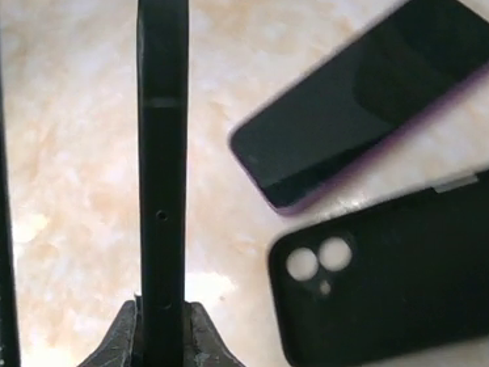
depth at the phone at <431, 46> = 30.3 cm
